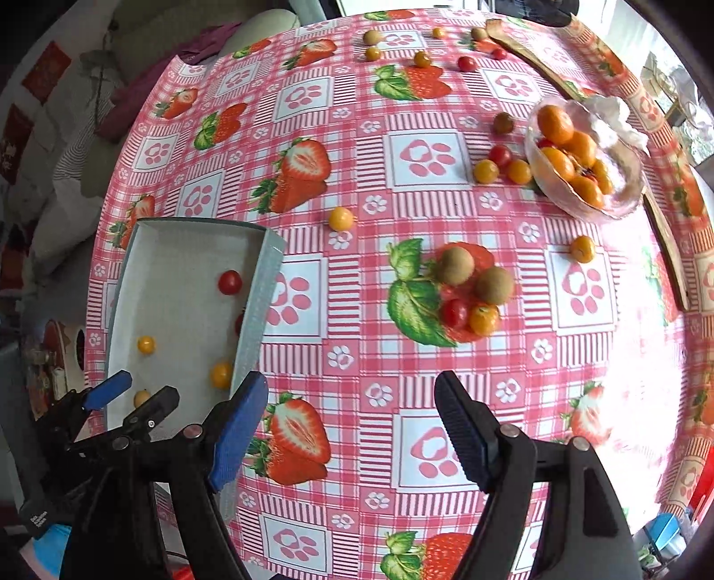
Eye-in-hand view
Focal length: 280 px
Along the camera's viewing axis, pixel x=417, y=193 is 21 cm out.
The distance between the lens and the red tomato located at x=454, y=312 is 18 cm.
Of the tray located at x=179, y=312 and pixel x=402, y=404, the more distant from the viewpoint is the tray located at x=179, y=312.
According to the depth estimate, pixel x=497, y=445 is 7 cm from the camera.
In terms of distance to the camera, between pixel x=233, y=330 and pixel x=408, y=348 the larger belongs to pixel x=233, y=330.
